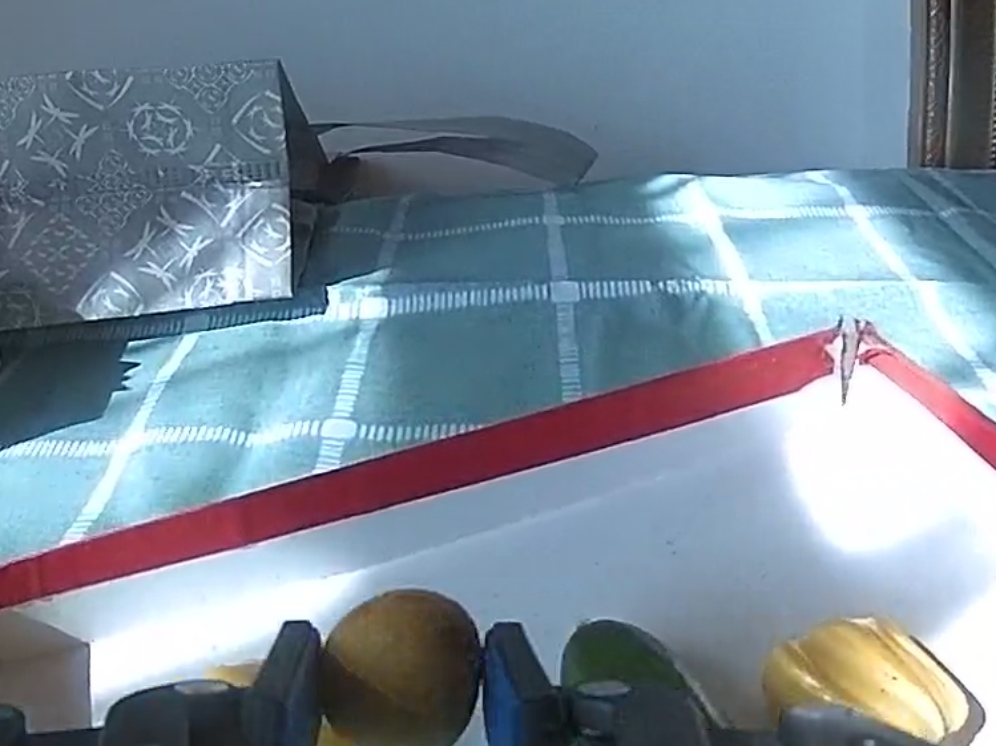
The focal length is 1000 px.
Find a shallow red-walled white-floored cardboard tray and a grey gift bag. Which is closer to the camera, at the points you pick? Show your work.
Shallow red-walled white-floored cardboard tray: at (729, 503), depth ≈ 30.8 cm
Grey gift bag: at (108, 192), depth ≈ 47.5 cm
Compare the depths: 30.8 < 47.5
Answer: shallow red-walled white-floored cardboard tray
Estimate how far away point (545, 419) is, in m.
0.32
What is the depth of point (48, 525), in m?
0.35
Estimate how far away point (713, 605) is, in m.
0.27
